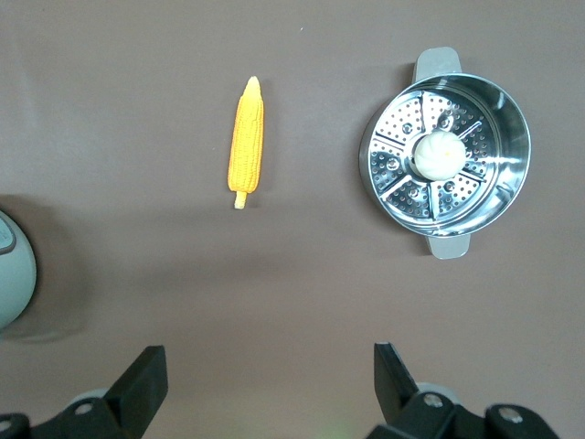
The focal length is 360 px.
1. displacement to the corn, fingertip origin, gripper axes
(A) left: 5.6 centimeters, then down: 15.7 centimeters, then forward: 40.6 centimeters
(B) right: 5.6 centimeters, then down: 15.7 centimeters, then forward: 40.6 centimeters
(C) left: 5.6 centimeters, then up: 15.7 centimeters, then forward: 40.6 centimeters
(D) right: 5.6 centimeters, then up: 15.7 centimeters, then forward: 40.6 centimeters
C
